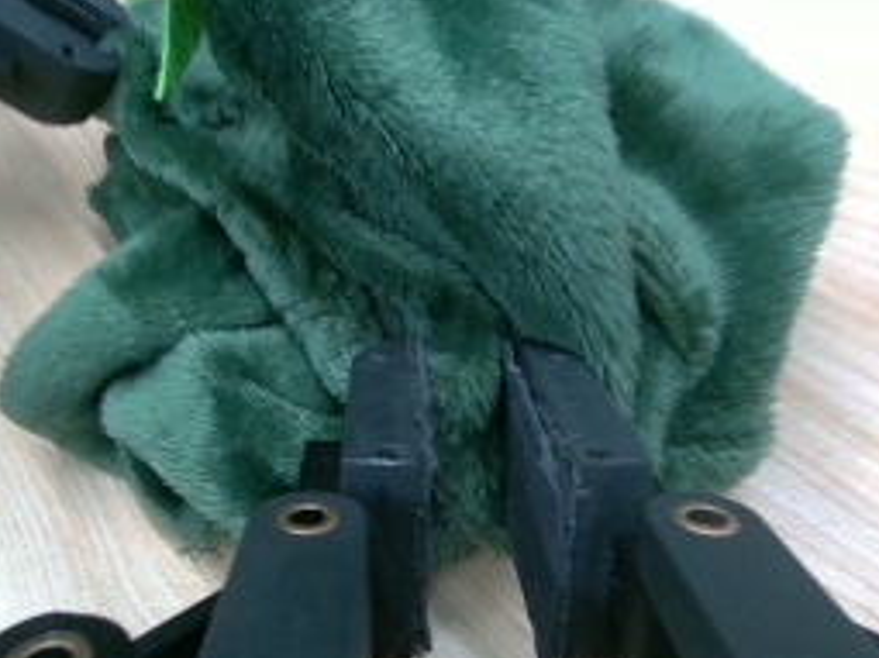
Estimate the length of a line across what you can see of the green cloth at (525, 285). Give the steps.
Physical size ≈ 14.1 cm
Opposite edges: (109, 171), (781, 355)
Size in the image = √((781 - 109)² + (355 - 171)²) = 697 px
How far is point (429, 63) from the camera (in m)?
0.114
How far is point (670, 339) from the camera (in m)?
0.111
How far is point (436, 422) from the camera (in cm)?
9.6
